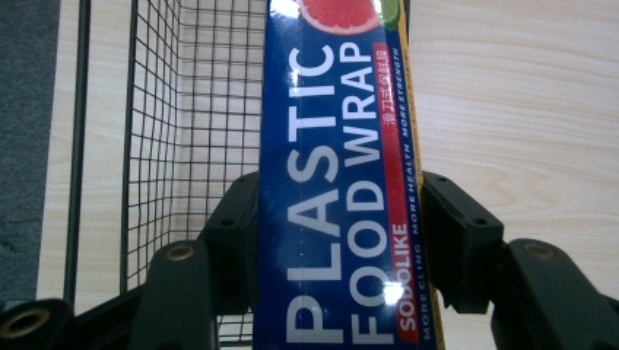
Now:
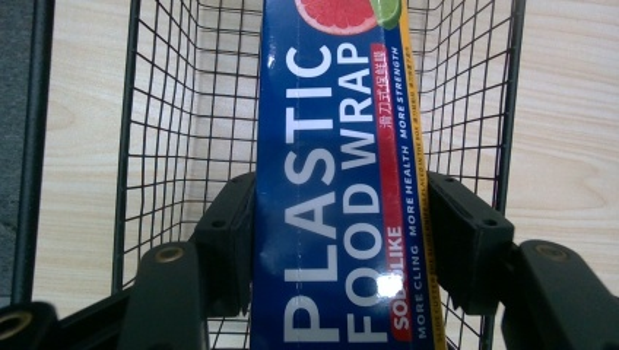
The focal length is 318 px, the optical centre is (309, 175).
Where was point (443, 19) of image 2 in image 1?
hidden
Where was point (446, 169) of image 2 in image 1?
hidden
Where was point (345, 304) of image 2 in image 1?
moved
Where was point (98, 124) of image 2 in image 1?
[101, 156]
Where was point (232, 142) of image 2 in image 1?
[209, 165]
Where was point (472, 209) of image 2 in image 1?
on the gripper
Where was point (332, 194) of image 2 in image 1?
moved
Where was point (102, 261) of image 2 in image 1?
[108, 265]
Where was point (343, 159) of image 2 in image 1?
moved
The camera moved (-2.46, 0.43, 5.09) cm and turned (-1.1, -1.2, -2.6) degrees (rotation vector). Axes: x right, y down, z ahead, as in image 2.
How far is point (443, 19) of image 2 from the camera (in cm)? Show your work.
Match in image 1: hidden, so can't triangulate
Depth ≈ 20.2 cm
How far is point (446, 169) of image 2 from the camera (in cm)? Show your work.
Match in image 1: hidden, so can't triangulate
Depth ≈ 20.6 cm
